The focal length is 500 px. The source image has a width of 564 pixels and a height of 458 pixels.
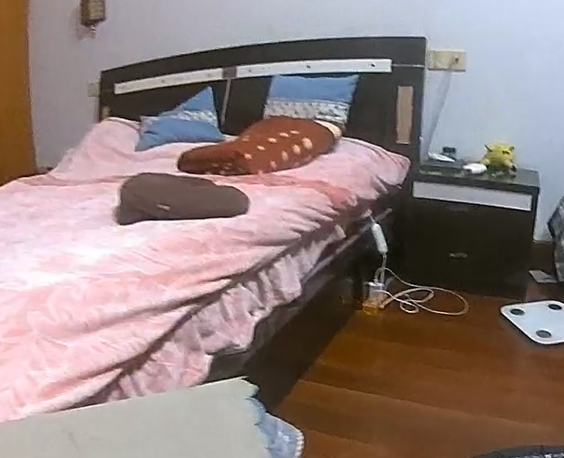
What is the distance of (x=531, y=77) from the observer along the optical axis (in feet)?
6.126

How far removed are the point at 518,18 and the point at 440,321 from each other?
1.341 meters

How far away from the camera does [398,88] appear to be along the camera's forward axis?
2091mm

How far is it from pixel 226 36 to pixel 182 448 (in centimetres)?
240.1

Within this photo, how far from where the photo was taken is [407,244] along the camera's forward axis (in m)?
1.921

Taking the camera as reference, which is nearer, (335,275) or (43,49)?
(335,275)

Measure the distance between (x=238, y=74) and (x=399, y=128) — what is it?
2.846 feet

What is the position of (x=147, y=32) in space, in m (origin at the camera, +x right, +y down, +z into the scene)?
(-0.807, -1.164, 2.694)

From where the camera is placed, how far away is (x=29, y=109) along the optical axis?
3294mm

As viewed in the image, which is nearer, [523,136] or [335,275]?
[335,275]

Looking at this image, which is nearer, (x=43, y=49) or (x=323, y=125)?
(x=323, y=125)

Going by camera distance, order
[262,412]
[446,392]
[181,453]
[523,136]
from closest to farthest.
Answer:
[181,453] < [262,412] < [446,392] < [523,136]

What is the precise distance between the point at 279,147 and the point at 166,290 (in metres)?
0.970

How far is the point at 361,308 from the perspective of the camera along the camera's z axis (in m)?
1.770

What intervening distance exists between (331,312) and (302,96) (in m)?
1.066

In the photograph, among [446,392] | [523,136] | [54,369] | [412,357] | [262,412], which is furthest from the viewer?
[523,136]

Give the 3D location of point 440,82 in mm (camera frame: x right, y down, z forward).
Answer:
(663, -668, 2057)

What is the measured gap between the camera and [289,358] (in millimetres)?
1269

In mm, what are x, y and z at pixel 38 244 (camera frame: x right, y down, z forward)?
(-548, 8, 1029)

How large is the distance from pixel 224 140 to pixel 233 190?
45.49 inches

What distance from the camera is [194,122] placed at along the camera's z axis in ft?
7.814

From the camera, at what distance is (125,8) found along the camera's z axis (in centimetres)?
272.4

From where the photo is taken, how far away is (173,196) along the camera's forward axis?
117.6cm
